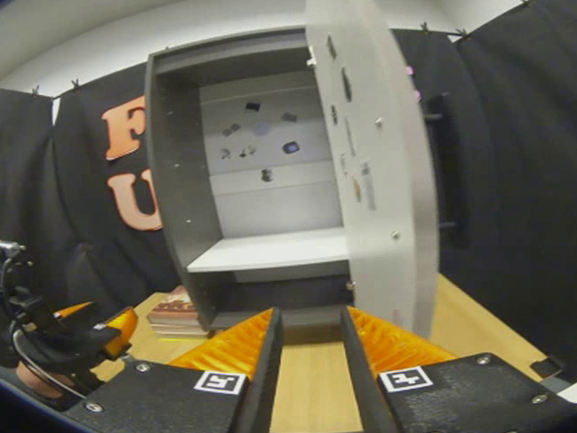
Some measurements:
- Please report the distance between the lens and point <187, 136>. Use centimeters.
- 77.6 centimeters.
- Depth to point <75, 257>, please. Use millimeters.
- 1009 millimeters.
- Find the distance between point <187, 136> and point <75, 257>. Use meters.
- 0.869 meters.
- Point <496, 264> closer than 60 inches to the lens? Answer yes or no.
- Yes.
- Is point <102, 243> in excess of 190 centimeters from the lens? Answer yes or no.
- No.
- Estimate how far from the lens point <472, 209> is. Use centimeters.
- 108.2 centimeters.
